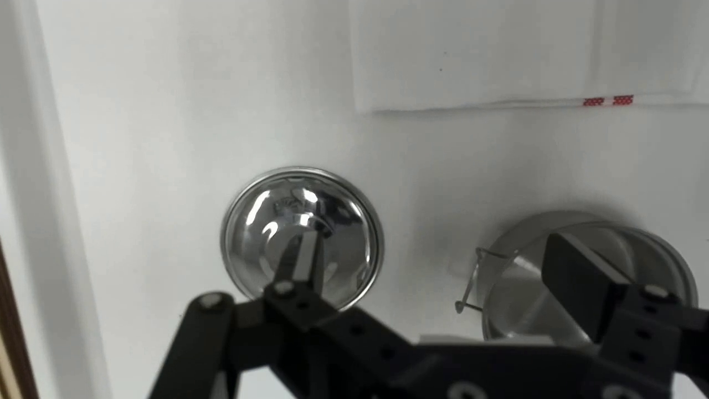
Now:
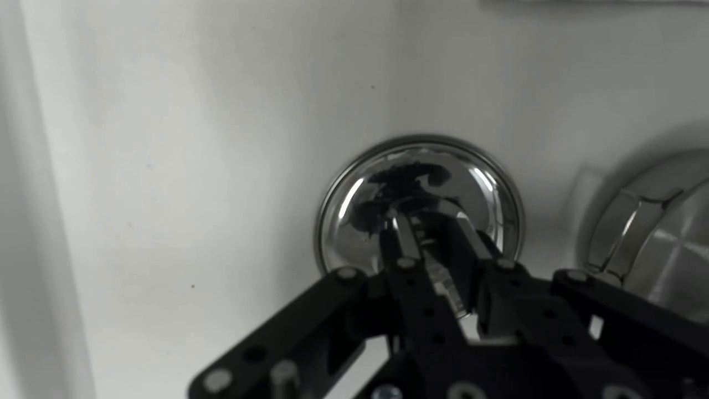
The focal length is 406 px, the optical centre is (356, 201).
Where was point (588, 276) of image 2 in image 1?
on the gripper
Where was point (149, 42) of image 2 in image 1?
[146, 146]
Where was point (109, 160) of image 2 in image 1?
[122, 224]
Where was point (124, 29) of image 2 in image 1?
[129, 138]
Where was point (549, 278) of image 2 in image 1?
on the gripper
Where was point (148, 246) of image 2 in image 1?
[150, 283]
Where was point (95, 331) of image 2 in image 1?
[115, 344]
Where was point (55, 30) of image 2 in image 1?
[85, 141]
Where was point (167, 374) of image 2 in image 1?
hidden
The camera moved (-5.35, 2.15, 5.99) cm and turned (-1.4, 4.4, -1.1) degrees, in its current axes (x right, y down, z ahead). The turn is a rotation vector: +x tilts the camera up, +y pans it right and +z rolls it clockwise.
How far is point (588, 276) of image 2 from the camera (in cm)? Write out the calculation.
In image 1: it moves with the camera, so can't triangulate
Depth ~ 12.2 cm
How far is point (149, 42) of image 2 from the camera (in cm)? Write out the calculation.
In image 1: (146, 146)
Lens distortion: small
With the camera's turn undone = (146, 146) rotated by (1.4, -4.4, 1.1) degrees = (105, 129)
Parallax in y = 129 - 42 = 87 px
Pixels from centre = 129 - 201 = -72 px
Depth = (focal length * move down - pixels from centre * move ahead) / parallax = (406 * 2.15 - (-72) * 5.99) / 87 = (872.9 - (-431.28)) / 87 = 1304.18 / 87 = 15.0 cm
